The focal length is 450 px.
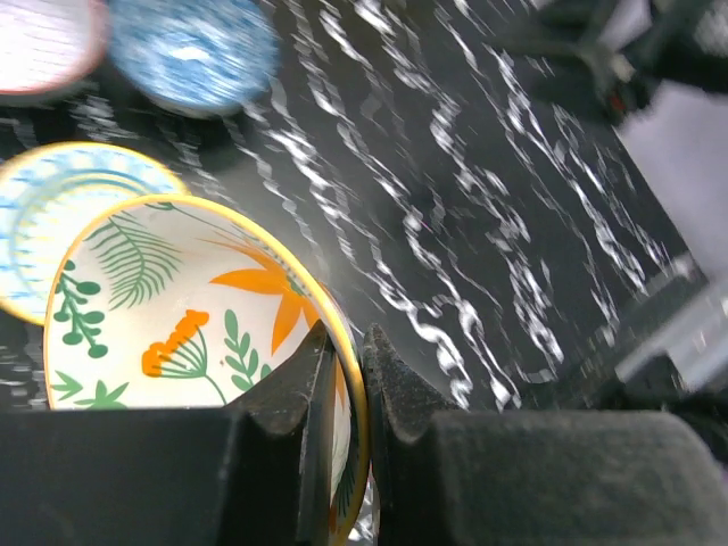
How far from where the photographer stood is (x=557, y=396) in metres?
0.43

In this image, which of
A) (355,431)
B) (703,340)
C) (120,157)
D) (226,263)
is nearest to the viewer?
(355,431)

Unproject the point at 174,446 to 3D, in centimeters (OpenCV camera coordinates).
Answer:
(-1.3, 1.2, 3.2)

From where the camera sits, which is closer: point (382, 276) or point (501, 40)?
point (501, 40)

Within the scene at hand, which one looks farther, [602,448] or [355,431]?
[355,431]

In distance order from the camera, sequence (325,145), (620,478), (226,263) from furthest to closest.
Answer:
(325,145) > (226,263) > (620,478)

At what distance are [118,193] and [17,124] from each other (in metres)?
0.10

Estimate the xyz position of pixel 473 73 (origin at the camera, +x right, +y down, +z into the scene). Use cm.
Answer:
(13.2, -22.7, 49.6)

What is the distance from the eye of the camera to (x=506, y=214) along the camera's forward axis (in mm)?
461

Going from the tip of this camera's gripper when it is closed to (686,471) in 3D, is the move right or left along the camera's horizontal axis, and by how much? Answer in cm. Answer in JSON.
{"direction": "right", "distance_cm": 2.5}

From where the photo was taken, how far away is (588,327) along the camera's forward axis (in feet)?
1.51

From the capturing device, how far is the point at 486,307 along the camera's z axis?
0.42 m

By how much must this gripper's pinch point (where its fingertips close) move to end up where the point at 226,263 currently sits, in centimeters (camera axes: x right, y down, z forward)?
(-4.4, -2.3, 0.8)

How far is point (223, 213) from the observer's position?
0.12 m

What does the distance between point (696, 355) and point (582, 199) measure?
0.22 meters

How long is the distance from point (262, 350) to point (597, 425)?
150 millimetres

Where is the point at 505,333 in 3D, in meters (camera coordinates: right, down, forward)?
(0.142, 0.055, 0.423)

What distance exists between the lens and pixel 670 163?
56.1 centimetres

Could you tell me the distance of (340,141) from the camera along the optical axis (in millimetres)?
414

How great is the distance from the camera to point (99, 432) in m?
0.03

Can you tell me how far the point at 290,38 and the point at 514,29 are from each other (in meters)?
0.22

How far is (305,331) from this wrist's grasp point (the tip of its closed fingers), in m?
0.02

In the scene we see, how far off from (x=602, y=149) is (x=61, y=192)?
1.841 ft

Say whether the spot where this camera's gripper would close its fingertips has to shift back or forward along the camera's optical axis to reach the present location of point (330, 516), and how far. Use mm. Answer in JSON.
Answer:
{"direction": "back", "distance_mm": 37}

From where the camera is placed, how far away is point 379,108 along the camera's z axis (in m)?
0.44

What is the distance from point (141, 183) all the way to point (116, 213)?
186mm

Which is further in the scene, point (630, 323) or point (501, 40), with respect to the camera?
point (630, 323)
